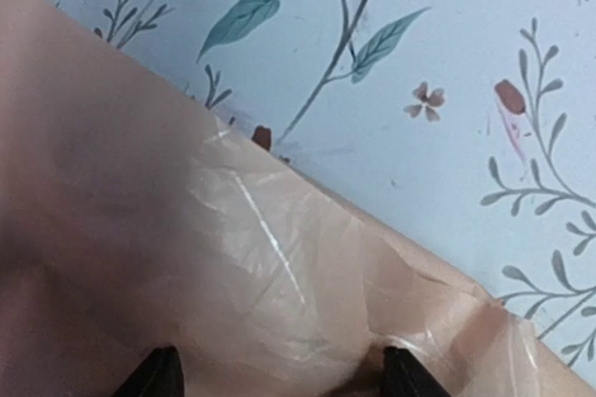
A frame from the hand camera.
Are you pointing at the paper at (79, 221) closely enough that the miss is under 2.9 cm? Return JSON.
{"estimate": false}

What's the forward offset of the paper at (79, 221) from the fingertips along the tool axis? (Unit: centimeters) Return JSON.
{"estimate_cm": 1.2}

